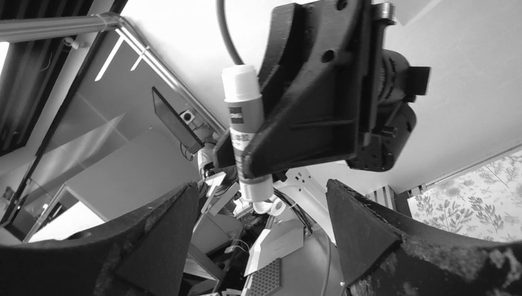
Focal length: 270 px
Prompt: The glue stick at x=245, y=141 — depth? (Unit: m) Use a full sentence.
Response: The glue stick at x=245, y=141 sits 0.14m from the camera.

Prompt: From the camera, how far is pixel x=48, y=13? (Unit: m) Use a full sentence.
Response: In this image, the depth of pixel x=48, y=13 is roughly 2.11m.

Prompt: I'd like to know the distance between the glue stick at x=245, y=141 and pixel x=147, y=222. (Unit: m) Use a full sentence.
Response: The distance separating the glue stick at x=245, y=141 and pixel x=147, y=222 is roughly 0.07m.

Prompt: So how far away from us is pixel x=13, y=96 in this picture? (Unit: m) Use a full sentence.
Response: The distance from the camera to pixel x=13, y=96 is 2.64m.

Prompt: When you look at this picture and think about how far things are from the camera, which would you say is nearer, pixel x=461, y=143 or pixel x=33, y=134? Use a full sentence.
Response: Between pixel x=461, y=143 and pixel x=33, y=134, the one closer to the camera is pixel x=461, y=143.

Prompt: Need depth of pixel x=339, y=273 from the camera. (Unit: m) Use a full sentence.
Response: Relative to the camera, pixel x=339, y=273 sits at a depth of 0.68m.

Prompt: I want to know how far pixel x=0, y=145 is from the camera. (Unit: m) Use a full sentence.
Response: In this image, the depth of pixel x=0, y=145 is roughly 3.16m.

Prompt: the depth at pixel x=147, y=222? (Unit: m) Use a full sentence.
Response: From the viewpoint of this photo, pixel x=147, y=222 is 0.09m away.

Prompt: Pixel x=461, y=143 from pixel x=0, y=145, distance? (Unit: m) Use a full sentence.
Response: Pixel x=461, y=143 and pixel x=0, y=145 are 4.42m apart.

